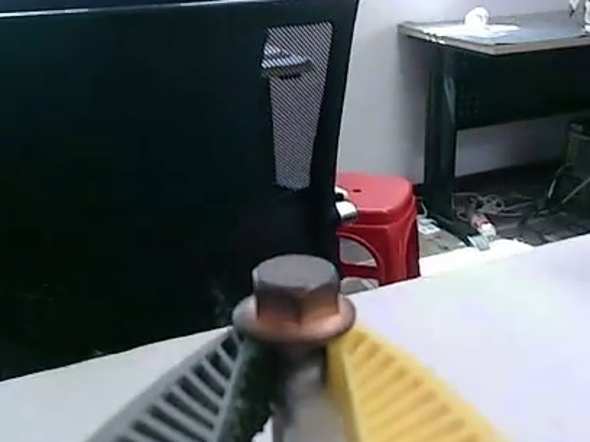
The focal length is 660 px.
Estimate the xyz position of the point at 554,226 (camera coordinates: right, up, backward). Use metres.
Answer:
(0.877, -0.017, -2.211)

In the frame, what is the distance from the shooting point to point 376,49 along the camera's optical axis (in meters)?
2.28

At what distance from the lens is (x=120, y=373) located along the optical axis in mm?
484

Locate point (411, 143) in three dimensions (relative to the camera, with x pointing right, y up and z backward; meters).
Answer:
(0.440, 0.292, -2.462)

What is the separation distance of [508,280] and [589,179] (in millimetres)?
1921

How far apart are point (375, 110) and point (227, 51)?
1.69 m

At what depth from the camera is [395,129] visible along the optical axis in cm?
241.8

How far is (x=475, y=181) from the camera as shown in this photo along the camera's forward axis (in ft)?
8.30

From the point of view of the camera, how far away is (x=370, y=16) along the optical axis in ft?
7.32

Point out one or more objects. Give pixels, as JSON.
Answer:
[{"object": "bolt", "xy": [294, 295]}]

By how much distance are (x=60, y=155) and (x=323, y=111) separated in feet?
1.03

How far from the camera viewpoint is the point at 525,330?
48.9 centimetres

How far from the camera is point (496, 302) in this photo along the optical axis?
1.725ft

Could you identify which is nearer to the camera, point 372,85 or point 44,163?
point 44,163

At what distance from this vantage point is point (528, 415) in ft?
1.34

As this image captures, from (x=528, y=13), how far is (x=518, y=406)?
2253mm

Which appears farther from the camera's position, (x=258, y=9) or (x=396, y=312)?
(x=258, y=9)

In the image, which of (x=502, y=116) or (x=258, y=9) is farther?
(x=502, y=116)
